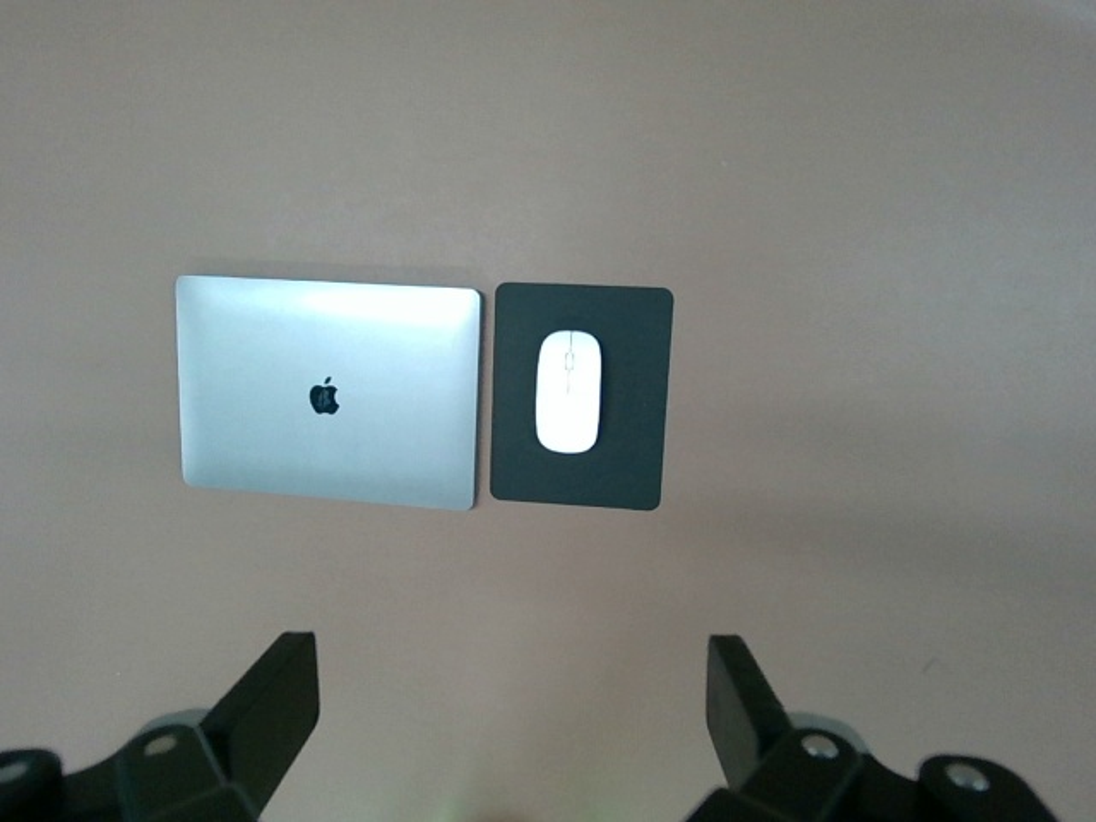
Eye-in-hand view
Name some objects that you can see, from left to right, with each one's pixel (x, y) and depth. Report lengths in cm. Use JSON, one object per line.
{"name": "silver laptop", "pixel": [355, 391], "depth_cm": 63.7}
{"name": "white computer mouse", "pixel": [569, 369], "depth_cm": 61.4}
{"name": "black mouse pad", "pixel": [632, 326], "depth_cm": 60.9}

